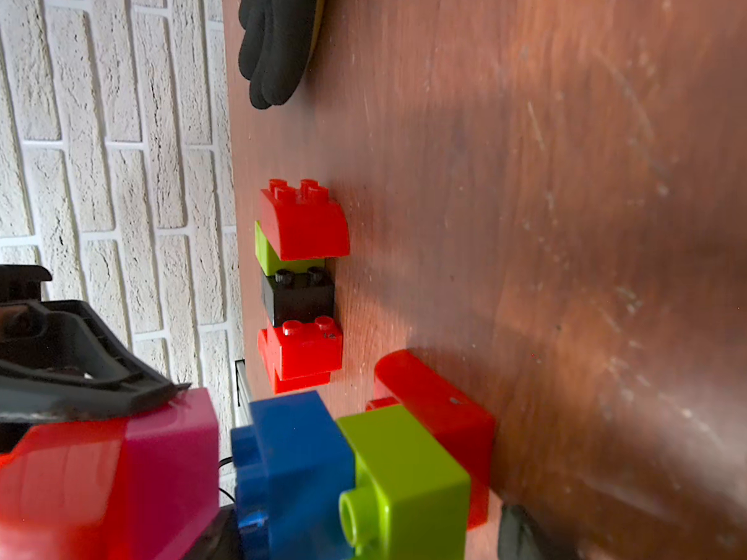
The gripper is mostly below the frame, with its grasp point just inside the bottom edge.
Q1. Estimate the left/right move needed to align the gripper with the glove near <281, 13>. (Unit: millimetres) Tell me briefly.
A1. About 40 mm to the left.

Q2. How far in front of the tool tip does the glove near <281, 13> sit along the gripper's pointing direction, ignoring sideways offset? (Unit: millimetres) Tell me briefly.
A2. 142 mm more.

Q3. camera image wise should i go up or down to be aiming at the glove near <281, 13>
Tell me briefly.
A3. The answer is up.

